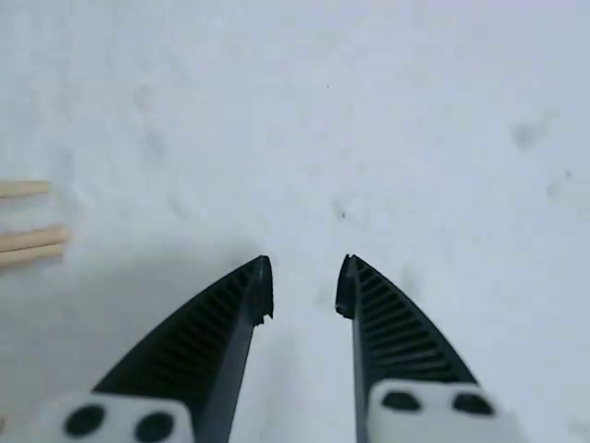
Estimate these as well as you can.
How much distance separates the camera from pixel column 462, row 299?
0.19 m

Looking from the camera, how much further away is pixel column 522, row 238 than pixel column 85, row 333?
0.03 m

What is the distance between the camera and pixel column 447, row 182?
0.19 m

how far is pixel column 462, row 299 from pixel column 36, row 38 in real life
0.21 m

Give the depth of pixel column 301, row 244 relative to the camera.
0.18 m

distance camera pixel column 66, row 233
0.16 m

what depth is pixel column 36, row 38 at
0.16 m

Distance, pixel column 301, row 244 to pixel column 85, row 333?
0.09 m

